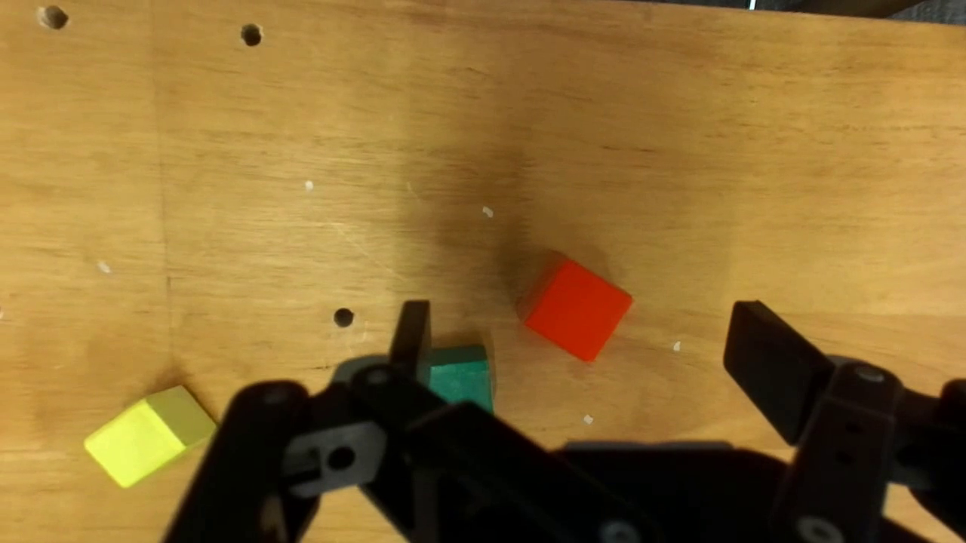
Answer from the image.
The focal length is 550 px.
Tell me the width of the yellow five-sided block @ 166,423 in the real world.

2.9 centimetres.

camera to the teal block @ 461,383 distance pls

24.4 centimetres.

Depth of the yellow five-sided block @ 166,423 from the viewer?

23.9 centimetres.

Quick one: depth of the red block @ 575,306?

23.9 centimetres.

